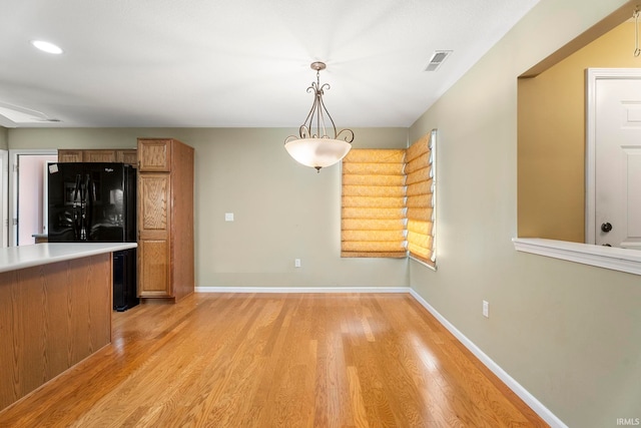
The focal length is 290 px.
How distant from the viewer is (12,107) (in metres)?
3.06

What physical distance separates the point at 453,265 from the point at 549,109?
1514mm

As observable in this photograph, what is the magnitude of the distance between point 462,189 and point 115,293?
4000 millimetres

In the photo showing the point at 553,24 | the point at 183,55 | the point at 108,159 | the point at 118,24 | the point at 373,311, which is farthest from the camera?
the point at 108,159

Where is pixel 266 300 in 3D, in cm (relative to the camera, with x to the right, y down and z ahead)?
(-71, 115, 389)

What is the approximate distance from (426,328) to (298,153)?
2.14m

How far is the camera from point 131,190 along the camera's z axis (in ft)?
12.1

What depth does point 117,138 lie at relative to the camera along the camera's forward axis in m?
4.25

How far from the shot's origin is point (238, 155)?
4.23 metres

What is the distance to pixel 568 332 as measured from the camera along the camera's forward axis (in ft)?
4.91

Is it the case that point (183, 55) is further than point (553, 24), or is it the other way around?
point (183, 55)

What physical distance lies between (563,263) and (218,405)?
2102 millimetres

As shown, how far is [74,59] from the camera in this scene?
92.8 inches

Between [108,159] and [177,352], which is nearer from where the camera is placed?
[177,352]

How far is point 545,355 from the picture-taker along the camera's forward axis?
1.64 meters

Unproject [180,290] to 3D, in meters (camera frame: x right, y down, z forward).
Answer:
(-1.83, 1.00, 3.83)

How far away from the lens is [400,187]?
13.7ft

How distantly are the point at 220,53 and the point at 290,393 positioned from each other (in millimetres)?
2492

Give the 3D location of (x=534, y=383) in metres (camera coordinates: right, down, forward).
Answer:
(1.26, 1.00, 1.72)

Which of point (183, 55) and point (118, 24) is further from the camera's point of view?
point (183, 55)

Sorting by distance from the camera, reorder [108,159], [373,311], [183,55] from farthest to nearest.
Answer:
[108,159]
[373,311]
[183,55]

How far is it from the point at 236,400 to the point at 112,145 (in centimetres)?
410

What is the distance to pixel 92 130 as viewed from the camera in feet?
13.9
